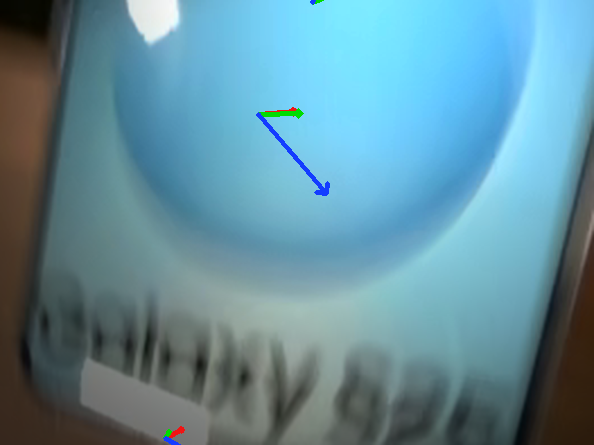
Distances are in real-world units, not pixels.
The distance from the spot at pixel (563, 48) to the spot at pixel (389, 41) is 0.02m.
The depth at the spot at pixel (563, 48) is 0.09m.
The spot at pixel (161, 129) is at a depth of 0.09m.
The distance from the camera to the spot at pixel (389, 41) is 0.09m.
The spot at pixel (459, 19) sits 0.09m from the camera.
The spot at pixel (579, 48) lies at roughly 0.09m from the camera.
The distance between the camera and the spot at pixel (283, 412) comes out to 0.09m.
